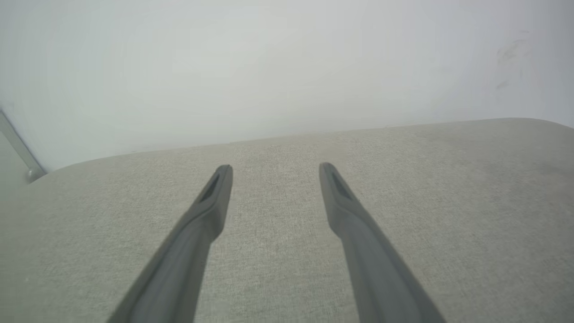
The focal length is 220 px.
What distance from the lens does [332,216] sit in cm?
8.5

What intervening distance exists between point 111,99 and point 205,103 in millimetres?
244

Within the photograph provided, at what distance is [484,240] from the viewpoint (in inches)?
8.07

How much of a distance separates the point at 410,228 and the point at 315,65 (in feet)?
1.49

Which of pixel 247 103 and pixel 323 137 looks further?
pixel 247 103

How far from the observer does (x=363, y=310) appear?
0.06 m

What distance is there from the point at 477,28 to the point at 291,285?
2.469ft

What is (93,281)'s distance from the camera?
7.47 inches

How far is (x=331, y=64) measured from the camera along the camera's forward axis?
56.1cm

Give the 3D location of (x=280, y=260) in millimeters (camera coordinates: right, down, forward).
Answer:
(-6, 99, 201)

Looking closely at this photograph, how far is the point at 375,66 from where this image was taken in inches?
22.55

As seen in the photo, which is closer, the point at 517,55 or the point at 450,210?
the point at 450,210

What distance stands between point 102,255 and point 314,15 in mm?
571

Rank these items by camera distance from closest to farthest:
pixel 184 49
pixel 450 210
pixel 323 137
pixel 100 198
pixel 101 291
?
pixel 101 291 < pixel 450 210 < pixel 100 198 < pixel 323 137 < pixel 184 49

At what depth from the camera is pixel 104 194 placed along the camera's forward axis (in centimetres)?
30.2

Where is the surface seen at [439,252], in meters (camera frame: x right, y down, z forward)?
(0.141, 0.092, 0.199)

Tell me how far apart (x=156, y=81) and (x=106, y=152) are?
0.29 m

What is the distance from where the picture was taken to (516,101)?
667 millimetres

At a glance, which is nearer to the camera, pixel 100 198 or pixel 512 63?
pixel 100 198

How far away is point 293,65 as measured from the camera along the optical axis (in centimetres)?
55.4

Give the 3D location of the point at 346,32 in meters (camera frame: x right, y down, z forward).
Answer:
(0.143, -0.293, 0.527)

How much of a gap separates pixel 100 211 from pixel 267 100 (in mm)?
431

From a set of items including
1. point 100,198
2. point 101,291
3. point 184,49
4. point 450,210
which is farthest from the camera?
point 184,49
